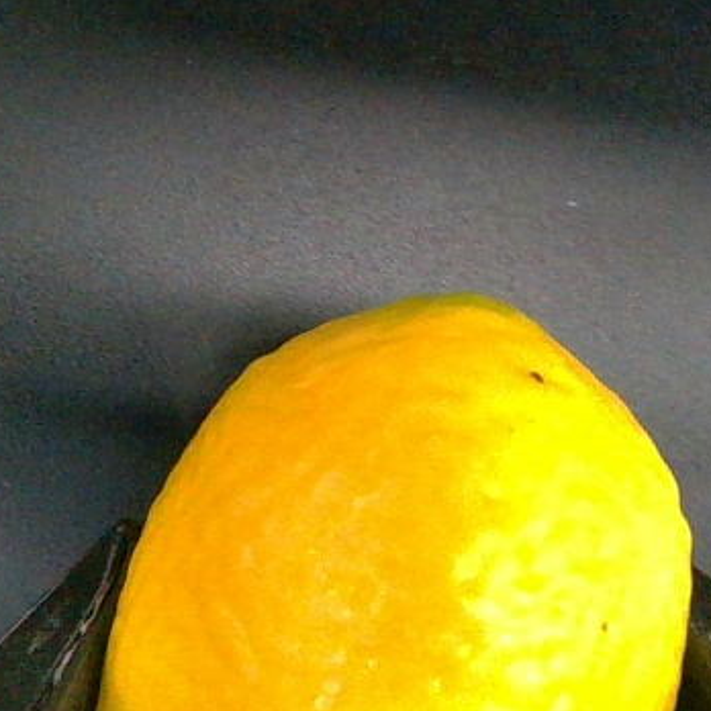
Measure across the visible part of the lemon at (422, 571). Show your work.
Actual size ≈ 5.1 cm
Endpoints: (129, 571), (691, 571)
Size in pixels = 691 - 129 = 562 px
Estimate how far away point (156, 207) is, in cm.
11.4
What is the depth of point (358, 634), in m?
0.062
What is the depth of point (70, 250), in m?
0.114
